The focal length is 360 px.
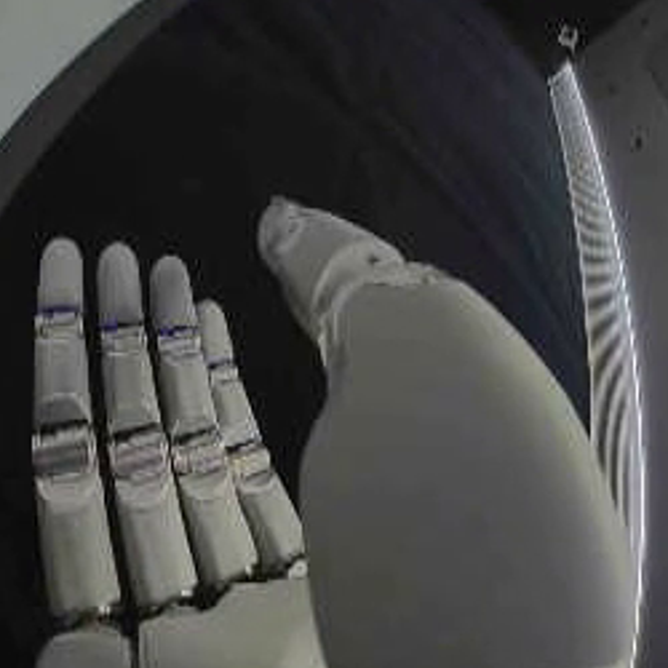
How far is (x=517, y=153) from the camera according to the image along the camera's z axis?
57.71 inches

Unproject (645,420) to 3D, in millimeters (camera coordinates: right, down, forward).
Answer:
(1260, 256, 1126)

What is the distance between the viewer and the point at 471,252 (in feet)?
3.544

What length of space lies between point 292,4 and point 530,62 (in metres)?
2.031

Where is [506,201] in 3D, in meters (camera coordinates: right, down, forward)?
(0.670, -0.418, 1.289)

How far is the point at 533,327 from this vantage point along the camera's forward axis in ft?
3.879

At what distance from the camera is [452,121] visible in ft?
4.020

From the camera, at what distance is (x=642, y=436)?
1109 millimetres

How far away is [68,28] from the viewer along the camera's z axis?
15.7 centimetres

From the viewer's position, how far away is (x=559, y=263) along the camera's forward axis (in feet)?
4.676

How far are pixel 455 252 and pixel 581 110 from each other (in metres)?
1.812

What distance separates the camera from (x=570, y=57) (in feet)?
6.880

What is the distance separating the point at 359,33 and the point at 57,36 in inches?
45.89

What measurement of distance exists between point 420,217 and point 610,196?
4.595 ft

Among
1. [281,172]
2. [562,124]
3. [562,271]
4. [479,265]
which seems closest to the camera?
[281,172]

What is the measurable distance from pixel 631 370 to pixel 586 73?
1774 millimetres

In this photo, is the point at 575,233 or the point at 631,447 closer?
the point at 631,447

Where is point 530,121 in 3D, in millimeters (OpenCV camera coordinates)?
(1069, -939, 1695)

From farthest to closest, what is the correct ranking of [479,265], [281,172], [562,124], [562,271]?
[562,124], [562,271], [479,265], [281,172]

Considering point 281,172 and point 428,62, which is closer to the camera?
point 281,172

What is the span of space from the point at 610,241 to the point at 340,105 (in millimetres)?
1476

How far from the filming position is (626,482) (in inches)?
43.28
